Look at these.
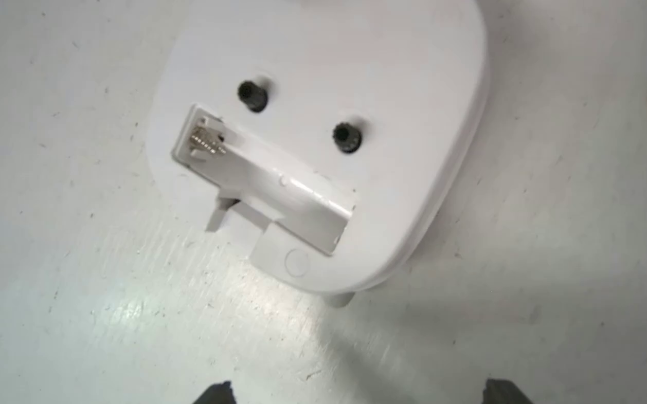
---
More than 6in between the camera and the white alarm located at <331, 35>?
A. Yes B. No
B. No
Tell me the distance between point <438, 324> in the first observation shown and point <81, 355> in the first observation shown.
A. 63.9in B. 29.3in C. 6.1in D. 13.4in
C. 6.1in
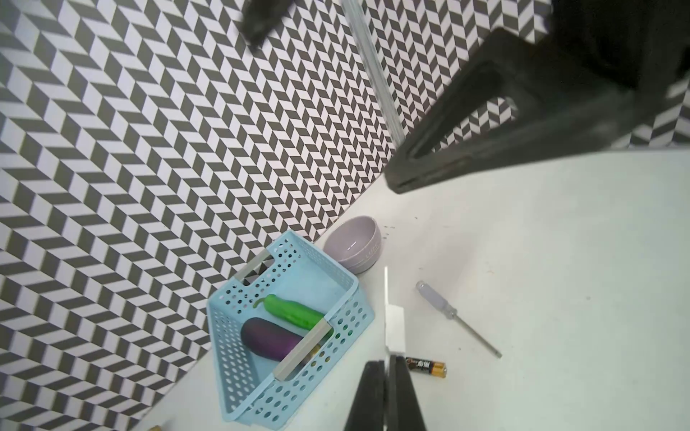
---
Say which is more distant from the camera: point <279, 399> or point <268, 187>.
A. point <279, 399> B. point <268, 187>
B. point <268, 187>
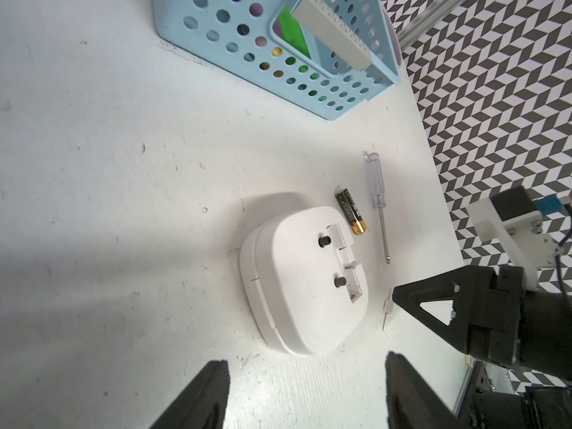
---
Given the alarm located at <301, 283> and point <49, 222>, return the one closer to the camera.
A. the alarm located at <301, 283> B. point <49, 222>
B. point <49, 222>
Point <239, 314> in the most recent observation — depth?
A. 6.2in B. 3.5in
A. 6.2in
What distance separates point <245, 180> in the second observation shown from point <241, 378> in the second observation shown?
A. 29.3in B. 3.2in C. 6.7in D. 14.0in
D. 14.0in
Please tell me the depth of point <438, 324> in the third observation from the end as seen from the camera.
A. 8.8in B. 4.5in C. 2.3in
B. 4.5in
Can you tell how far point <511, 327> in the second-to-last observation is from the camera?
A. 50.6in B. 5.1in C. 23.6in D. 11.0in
D. 11.0in
